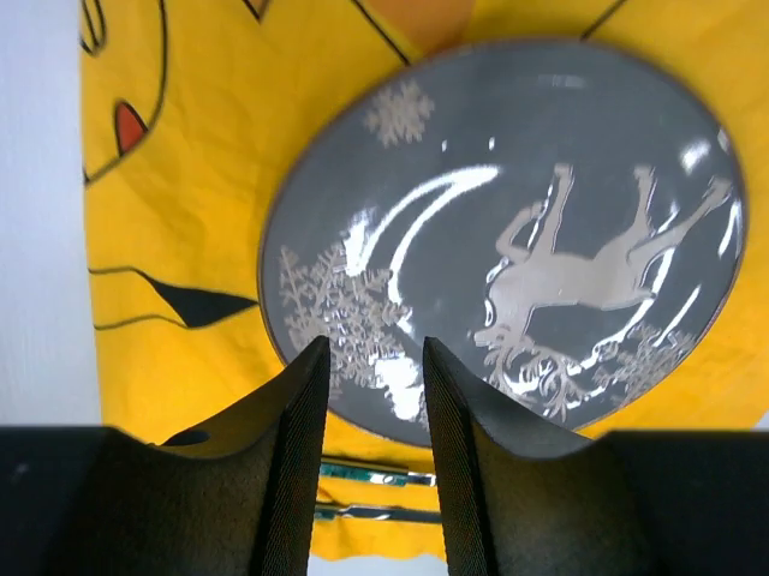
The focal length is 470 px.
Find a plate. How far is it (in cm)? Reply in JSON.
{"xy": [524, 203], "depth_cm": 20.1}
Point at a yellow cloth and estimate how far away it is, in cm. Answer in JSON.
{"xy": [207, 93], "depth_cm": 17.8}
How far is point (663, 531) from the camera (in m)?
0.03
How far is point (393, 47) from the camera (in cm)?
16.8
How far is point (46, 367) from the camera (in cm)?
25.7
